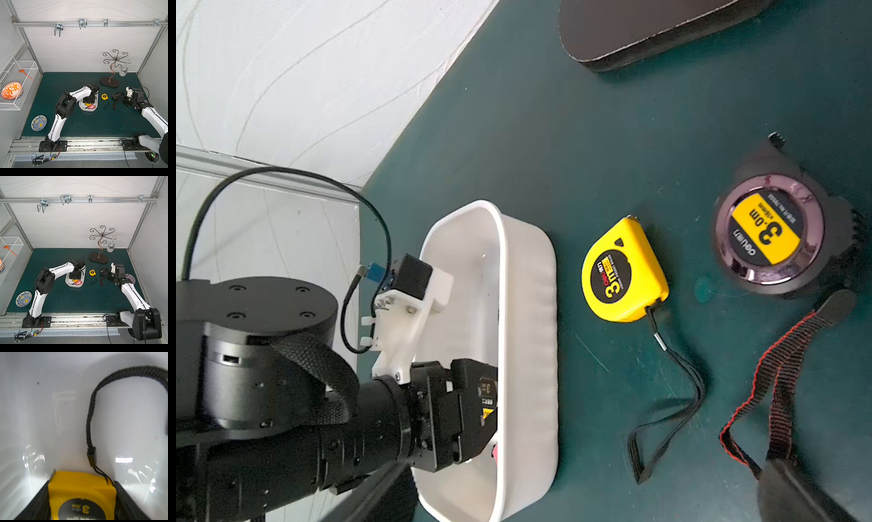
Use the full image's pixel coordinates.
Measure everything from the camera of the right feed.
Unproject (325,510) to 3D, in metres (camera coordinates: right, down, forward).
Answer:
(-0.358, 0.434, 0.727)

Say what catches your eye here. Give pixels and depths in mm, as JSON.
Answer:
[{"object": "spare yellow tape", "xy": [622, 269], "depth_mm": 240}, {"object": "dark tape", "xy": [770, 234], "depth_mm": 158}]

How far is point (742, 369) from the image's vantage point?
0.193m

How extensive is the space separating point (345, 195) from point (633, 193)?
0.757 metres

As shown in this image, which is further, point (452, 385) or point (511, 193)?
point (511, 193)

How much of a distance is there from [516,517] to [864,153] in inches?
14.22

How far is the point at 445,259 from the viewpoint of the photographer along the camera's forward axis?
0.415m

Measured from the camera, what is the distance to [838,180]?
0.169 meters

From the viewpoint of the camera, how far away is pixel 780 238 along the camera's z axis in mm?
154

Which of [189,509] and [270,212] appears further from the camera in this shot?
[270,212]

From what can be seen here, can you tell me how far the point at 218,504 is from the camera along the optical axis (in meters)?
0.200

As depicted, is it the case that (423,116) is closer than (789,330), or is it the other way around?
(789,330)

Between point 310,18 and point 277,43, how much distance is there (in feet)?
0.227

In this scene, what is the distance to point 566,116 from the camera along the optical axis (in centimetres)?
35.1

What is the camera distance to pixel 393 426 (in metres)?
0.258

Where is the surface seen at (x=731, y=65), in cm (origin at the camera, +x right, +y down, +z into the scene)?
(13.4, -11.7, 22.4)

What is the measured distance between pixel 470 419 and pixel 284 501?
0.359ft

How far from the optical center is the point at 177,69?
0.602m
